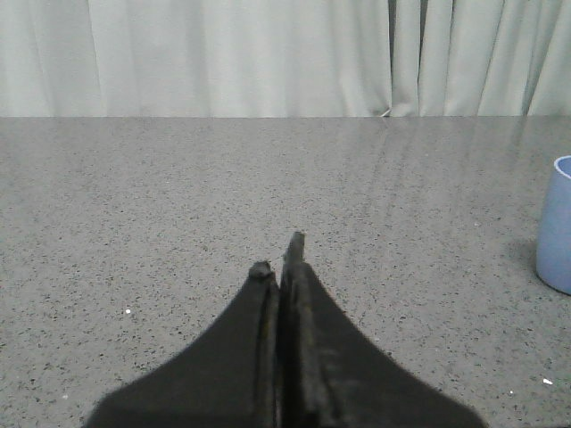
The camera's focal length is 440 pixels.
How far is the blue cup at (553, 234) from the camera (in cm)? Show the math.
True size ≈ 10.2 cm
Endpoints: (553, 170), (553, 287)
Apparent size = 287 - 170 = 117 px
Distance from the camera = focal length × true size / apparent size = 440 × 10.2 / 117 = 38.4 cm
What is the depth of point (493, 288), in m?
0.388
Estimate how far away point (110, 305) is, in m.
0.355
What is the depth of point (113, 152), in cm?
64.2
